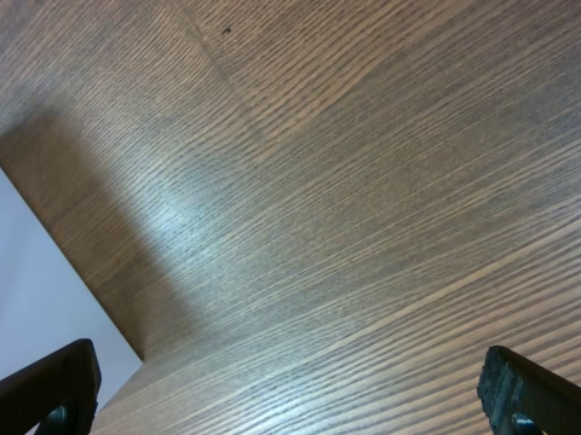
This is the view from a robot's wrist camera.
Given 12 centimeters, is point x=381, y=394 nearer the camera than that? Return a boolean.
False

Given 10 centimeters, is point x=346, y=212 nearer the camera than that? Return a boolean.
False

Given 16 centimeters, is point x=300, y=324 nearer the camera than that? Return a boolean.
False

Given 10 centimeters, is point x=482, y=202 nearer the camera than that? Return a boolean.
False

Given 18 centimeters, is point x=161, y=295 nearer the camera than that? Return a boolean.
False

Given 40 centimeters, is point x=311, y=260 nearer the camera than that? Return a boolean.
True

